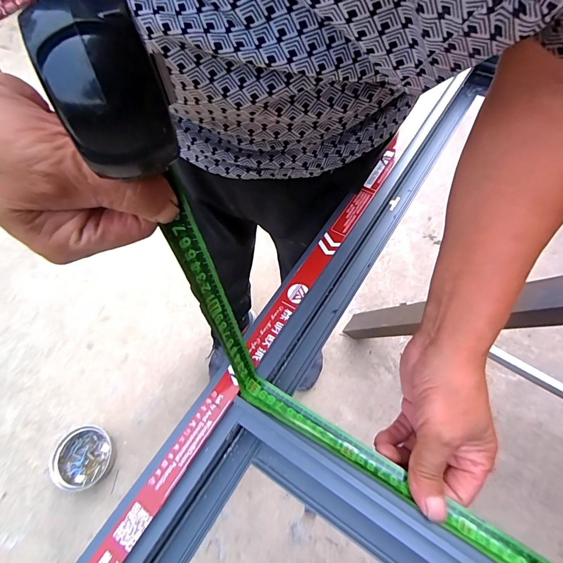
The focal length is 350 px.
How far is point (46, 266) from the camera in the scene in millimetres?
1337

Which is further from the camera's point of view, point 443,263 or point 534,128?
point 443,263

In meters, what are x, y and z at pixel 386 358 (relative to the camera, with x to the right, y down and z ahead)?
(0.338, 0.246, 1.116)

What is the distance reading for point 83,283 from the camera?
50.60 inches

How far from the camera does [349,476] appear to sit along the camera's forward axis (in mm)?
286

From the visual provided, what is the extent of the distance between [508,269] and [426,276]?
103.8 cm

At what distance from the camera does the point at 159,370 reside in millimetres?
1150

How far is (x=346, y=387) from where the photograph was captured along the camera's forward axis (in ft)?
3.573

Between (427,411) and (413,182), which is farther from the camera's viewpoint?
(413,182)

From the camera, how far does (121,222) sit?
196mm

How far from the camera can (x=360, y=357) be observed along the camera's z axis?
1127 millimetres

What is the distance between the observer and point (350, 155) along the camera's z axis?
366 mm

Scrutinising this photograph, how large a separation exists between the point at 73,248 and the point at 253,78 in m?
0.170

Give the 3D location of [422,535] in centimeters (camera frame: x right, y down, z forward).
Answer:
(10.6, 19.2, 26.1)

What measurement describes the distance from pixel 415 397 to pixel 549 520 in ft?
3.314

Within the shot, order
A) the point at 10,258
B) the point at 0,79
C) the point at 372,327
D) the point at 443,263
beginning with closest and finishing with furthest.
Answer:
the point at 0,79
the point at 443,263
the point at 372,327
the point at 10,258

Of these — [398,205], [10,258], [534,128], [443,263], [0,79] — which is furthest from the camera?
[10,258]

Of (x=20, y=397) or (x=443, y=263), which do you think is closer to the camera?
(x=443, y=263)

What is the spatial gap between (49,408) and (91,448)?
0.675ft

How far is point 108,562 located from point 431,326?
1.026ft

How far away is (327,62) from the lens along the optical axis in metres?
0.235

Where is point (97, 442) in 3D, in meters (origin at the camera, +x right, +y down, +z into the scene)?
(-0.543, 0.475, 1.023)

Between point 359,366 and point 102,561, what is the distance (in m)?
0.940
